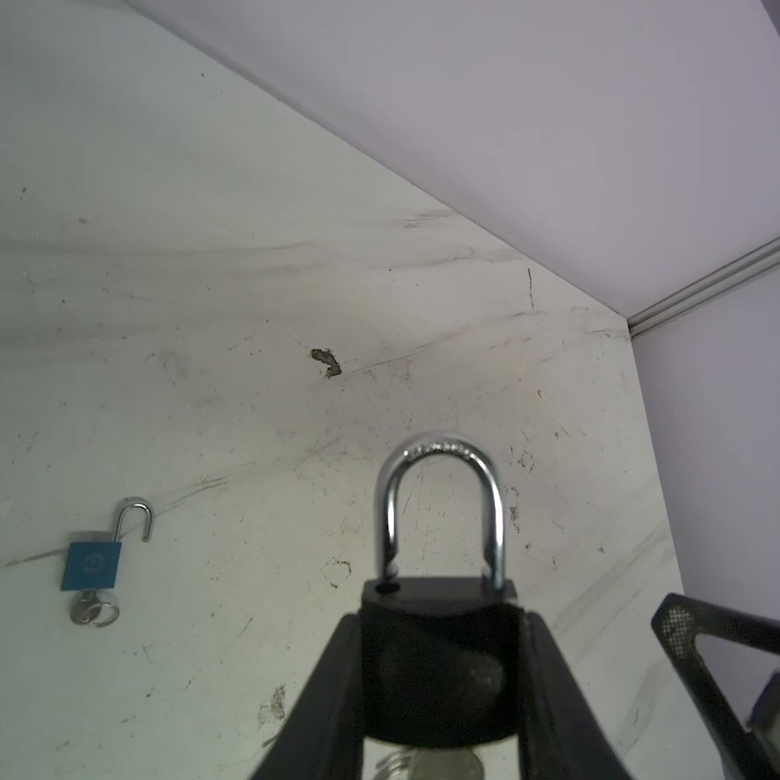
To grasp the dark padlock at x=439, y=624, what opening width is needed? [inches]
Approximately 1.2 inches
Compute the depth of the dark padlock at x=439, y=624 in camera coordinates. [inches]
Approximately 3.3 inches
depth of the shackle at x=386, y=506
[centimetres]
Approximately 9.6 centimetres
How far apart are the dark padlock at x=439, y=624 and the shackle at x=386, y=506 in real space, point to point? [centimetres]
Approximately 2.4 centimetres
